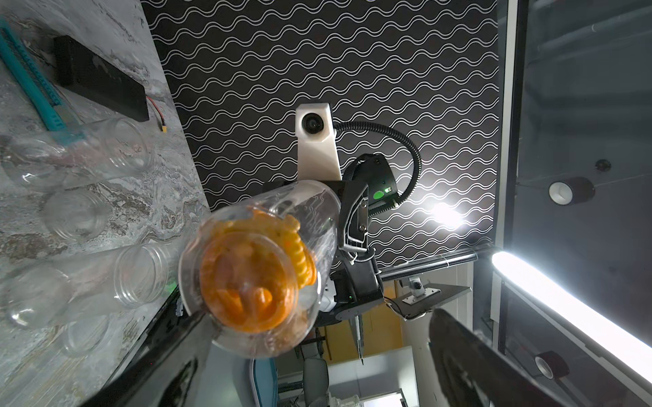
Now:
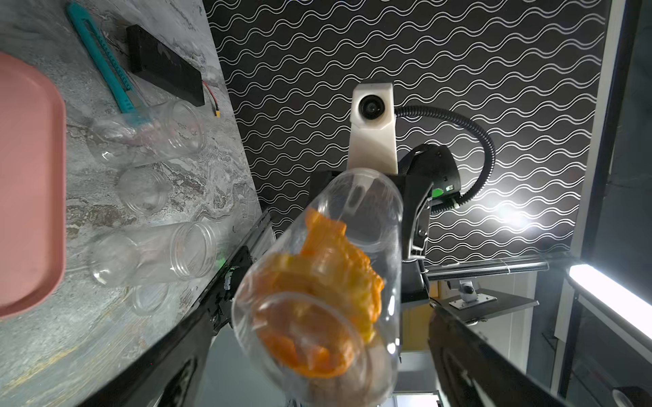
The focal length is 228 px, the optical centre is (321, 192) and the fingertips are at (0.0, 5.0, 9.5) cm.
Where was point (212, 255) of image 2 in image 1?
[162, 279]
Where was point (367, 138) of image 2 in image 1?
[312, 150]
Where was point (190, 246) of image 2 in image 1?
[137, 271]
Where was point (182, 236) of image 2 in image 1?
[127, 260]
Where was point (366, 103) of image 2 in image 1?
[308, 120]
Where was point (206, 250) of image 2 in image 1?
[156, 274]
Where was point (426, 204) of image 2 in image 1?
[362, 203]
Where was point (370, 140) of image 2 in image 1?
[316, 152]
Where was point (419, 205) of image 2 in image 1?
[355, 203]
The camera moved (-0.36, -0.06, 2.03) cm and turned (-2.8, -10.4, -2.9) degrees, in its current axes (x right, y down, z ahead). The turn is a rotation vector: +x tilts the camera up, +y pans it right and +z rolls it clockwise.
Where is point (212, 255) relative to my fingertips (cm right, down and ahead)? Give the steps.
In image 1: (162, 279)
Lens distortion: small
Corrected for the turn = (162, 279) rotated by (2.8, 10.4, 2.9) degrees = (216, 252)
Disparity in x = 216 - 212 = 4 px, too small to triangulate
Estimated depth ≈ 29.9 cm
Right of the camera ≈ -14.3 cm
Down from the camera ≈ 7.7 cm
From the fingertips = (right, down, depth) - fingertips = (-14.3, 7.7, 29.9) - (0.0, 5.0, 9.5) = (-14.3, 2.7, 20.4) cm
Between the fingers? no
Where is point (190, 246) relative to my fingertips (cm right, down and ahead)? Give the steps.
In image 1: (137, 271)
Lens distortion: small
Corrected for the turn = (137, 271) rotated by (2.8, 10.4, 2.9) degrees = (196, 243)
Disparity in x = 196 - 190 = 6 px, too small to triangulate
Estimated depth ≈ 26.7 cm
Right of the camera ≈ -15.3 cm
Down from the camera ≈ 5.9 cm
From the fingertips = (right, down, depth) - fingertips = (-15.3, 5.9, 26.7) - (0.0, 5.0, 9.5) = (-15.3, 0.9, 17.2) cm
Between the fingers? no
